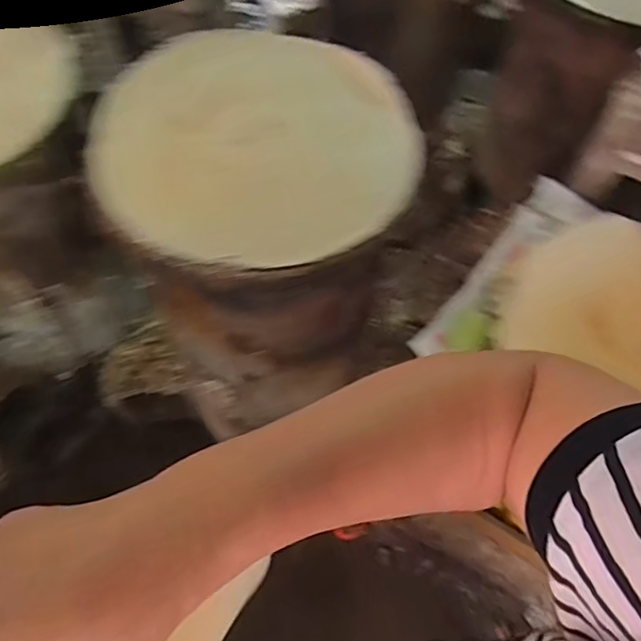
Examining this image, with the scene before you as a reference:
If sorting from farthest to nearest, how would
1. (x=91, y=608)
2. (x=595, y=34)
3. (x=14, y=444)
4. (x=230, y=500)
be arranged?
1. (x=14, y=444)
2. (x=595, y=34)
3. (x=230, y=500)
4. (x=91, y=608)

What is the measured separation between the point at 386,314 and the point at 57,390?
32.21 inches

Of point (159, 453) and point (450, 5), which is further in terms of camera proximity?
point (159, 453)

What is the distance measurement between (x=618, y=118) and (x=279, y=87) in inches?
20.28

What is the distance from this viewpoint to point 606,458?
206mm

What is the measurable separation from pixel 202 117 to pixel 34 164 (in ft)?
0.694

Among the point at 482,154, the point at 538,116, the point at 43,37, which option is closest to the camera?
the point at 43,37

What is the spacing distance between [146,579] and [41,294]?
77.1cm

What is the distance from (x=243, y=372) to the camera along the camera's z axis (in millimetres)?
810

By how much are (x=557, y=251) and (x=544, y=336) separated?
0.136 meters

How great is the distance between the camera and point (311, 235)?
0.632m

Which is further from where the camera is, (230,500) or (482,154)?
(482,154)

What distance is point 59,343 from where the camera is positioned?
940 millimetres

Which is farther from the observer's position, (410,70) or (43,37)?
(410,70)

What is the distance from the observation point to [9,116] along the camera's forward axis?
792 mm

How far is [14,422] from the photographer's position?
1.195m

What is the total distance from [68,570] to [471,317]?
2.077 feet

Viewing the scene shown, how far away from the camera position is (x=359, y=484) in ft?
0.728

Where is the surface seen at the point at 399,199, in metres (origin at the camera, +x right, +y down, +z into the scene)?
(0.091, -0.140, 0.631)

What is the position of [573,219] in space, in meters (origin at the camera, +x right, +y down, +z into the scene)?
(0.384, -0.153, 0.829)

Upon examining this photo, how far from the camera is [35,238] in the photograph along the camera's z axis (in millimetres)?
735

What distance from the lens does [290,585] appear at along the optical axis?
1.169 metres

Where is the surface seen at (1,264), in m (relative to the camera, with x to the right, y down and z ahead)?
(-0.425, -0.074, 0.729)
